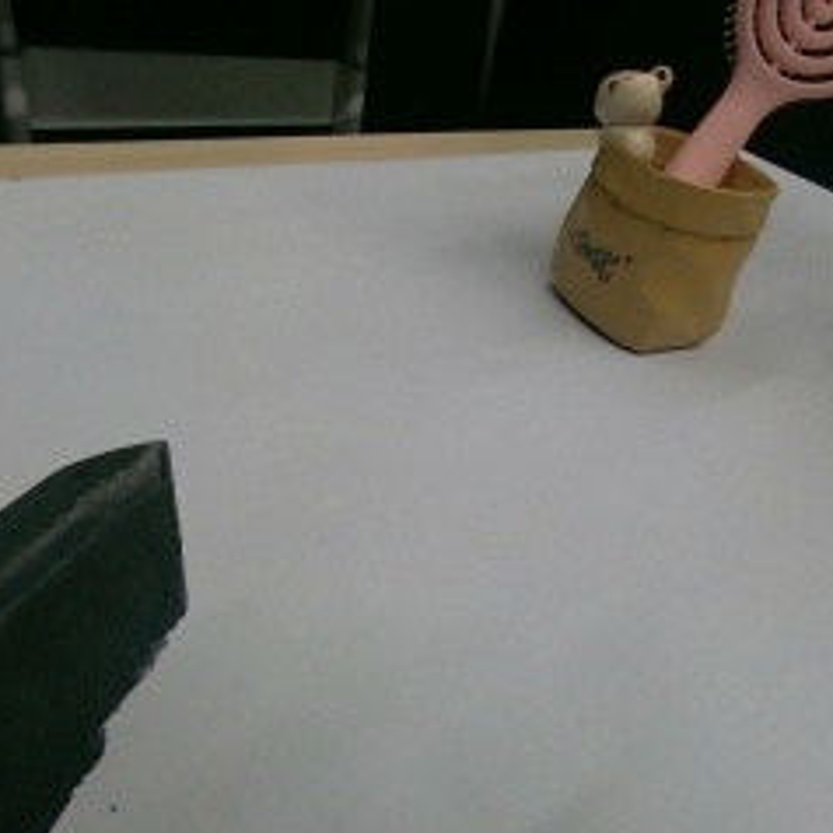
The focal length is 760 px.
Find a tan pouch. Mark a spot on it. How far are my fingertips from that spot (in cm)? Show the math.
Where the fingertips would meet: pixel (547, 470), depth ≈ 11.4 cm
Tan pouch: pixel (656, 239), depth ≈ 30.5 cm
Forward = object depth − fingertip depth = 30.5 − 11.4 = 19.1 cm
Right of the fingertips ≈ 6.0 cm
Down from the fingertips ≈ -8.0 cm
Straight-line distance = √(forward² + right² + down²) = √(19.1² + 6.0² + (-8.0)²) = 21.6 cm
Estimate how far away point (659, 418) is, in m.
0.298
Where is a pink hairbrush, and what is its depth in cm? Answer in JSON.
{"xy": [813, 43], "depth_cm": 31.1}
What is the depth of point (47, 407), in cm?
22.6
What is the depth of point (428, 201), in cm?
42.2
